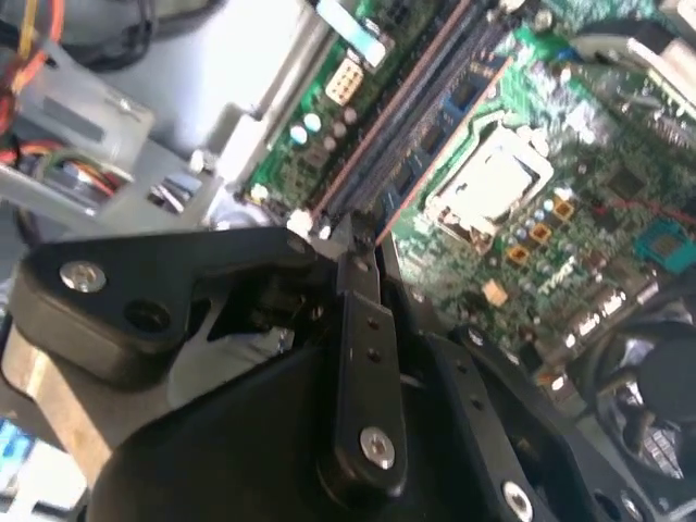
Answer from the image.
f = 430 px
Tell me the distance from the viewpoint to the point at column 36, row 187.
15.4 centimetres from the camera.
camera to the point at column 60, row 95 distance pls
18.2 centimetres, roughly.
How far off is the point at column 381, row 369 from whoever took this picture?
Somewhere near 8.0 centimetres.
Give me the depth of the point at column 269, row 186.
Around 25.0 centimetres.
Let me know whether the point at column 362, row 384 is farther from the camera than 3.8 centimetres.
Yep.
